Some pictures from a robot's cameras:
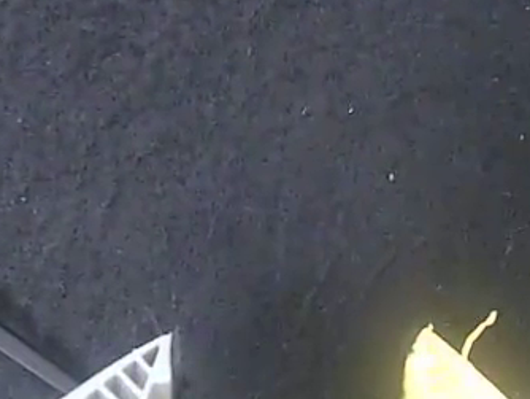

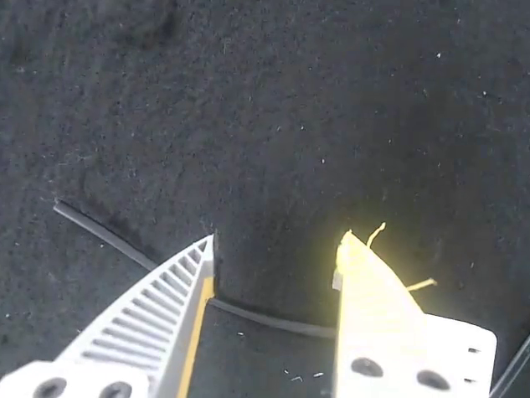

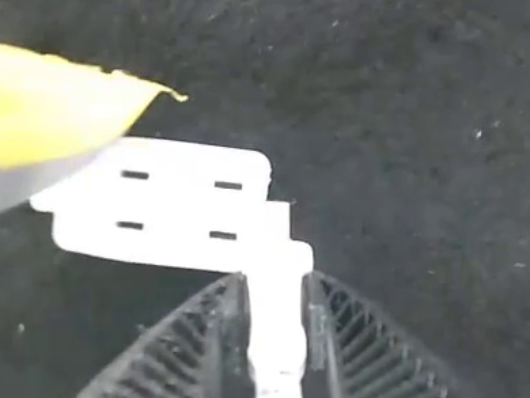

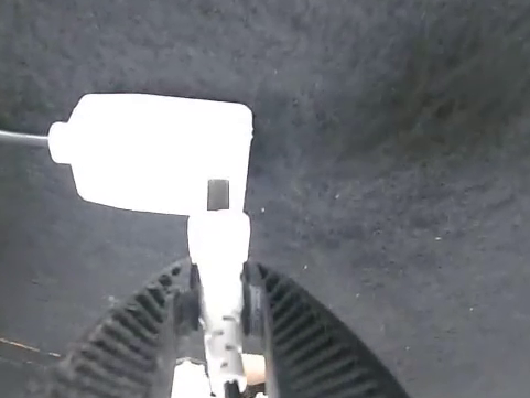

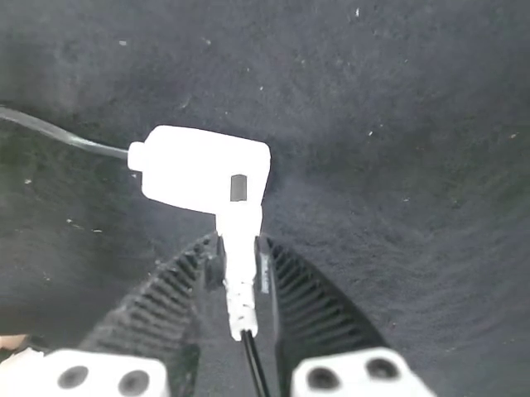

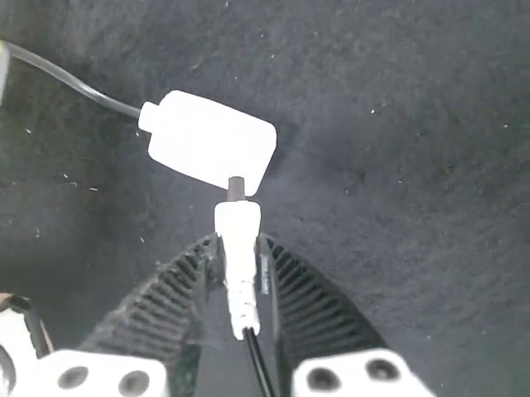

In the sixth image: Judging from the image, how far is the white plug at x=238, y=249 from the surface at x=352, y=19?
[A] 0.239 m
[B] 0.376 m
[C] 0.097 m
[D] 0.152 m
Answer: [C]
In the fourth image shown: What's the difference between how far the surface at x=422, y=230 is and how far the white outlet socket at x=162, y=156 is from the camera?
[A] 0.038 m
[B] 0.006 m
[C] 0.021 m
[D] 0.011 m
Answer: [A]
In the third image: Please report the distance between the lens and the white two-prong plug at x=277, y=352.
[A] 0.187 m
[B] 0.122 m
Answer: [B]
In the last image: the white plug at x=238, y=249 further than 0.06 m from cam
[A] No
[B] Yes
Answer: [B]
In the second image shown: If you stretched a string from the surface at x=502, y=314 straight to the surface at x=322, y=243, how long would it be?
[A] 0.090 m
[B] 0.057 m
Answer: [A]
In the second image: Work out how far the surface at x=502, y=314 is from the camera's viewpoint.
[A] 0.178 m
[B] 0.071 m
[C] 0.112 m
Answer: [A]
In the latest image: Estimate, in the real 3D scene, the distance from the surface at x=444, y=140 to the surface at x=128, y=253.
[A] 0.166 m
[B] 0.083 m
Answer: [A]
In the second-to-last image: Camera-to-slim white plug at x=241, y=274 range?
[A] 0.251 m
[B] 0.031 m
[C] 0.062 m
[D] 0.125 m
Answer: [D]
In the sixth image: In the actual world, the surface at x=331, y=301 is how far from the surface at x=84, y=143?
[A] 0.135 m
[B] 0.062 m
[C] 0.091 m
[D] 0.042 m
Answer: [A]
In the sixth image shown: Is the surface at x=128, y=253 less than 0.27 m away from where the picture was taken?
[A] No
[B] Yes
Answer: [B]
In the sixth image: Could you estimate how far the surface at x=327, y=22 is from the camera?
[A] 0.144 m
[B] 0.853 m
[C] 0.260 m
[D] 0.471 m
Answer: [A]
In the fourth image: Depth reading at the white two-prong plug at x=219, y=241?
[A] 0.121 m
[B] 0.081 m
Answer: [A]
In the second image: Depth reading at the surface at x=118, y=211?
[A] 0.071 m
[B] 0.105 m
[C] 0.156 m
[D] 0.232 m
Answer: [C]
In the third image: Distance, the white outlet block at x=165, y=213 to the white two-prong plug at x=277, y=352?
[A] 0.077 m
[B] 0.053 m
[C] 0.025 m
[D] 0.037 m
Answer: [B]
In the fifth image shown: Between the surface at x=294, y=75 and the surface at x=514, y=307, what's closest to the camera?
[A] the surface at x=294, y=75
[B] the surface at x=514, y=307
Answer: [A]
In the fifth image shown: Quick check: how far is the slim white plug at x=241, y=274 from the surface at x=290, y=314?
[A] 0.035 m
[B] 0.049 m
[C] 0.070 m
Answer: [A]
